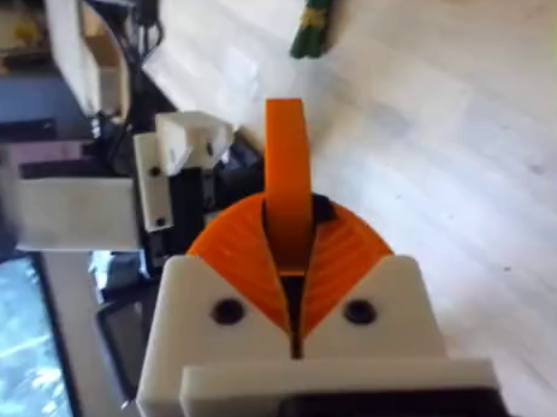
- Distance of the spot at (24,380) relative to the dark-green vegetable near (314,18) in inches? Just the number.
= 106.3
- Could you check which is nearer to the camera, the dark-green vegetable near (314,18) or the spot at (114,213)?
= spot at (114,213)
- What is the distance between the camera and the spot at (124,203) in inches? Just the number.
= 13.4
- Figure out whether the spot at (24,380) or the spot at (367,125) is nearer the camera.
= spot at (367,125)
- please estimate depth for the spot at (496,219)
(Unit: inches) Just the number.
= 11.8
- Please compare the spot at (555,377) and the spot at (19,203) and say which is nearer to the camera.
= spot at (555,377)
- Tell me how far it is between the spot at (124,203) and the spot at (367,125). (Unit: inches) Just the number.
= 8.5
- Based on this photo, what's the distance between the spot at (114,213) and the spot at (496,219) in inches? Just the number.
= 10.9
